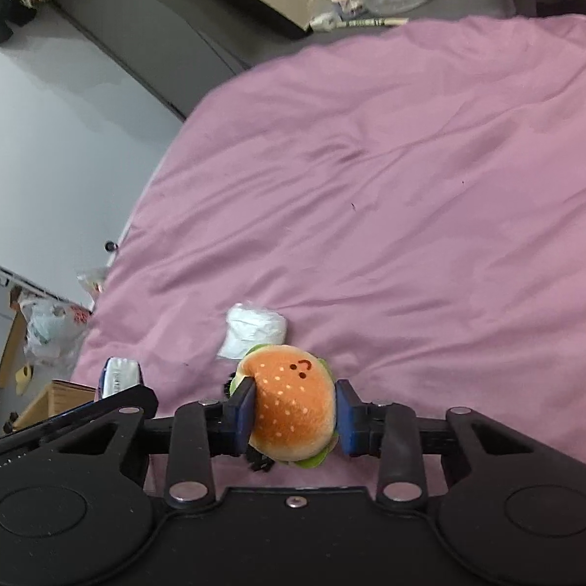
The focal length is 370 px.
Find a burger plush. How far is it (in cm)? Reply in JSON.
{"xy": [295, 387], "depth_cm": 13.1}
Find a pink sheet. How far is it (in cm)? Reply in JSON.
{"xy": [453, 205], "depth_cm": 21.8}
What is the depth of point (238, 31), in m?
0.503
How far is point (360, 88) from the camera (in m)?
0.311
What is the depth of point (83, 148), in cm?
112.9
